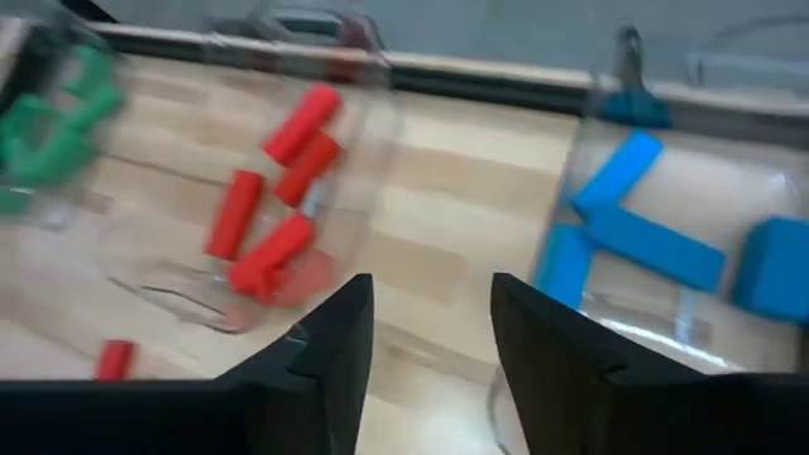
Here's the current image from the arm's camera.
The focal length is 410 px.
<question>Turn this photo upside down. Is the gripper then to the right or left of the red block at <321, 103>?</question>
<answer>left</answer>
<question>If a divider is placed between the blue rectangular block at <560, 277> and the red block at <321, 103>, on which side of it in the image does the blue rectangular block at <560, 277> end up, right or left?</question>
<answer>right</answer>
